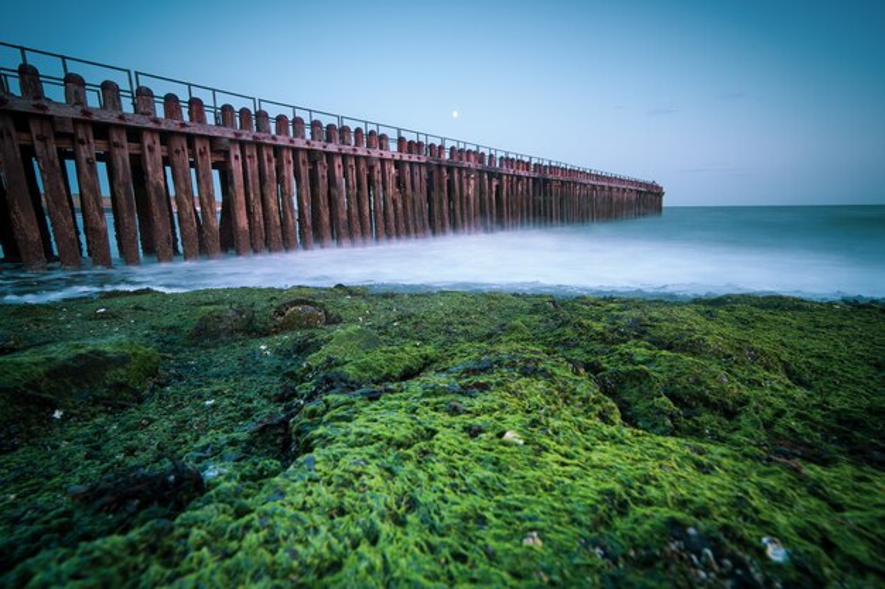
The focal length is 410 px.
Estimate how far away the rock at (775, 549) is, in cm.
111.4
